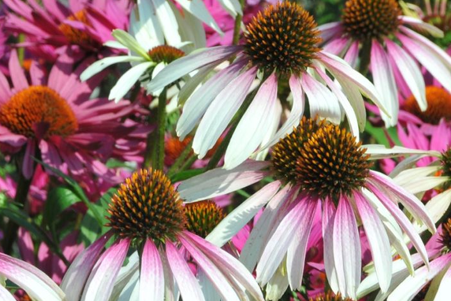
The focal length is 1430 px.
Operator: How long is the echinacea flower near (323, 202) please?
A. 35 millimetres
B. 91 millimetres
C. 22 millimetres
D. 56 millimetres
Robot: B
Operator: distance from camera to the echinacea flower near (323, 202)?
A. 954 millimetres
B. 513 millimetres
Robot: B
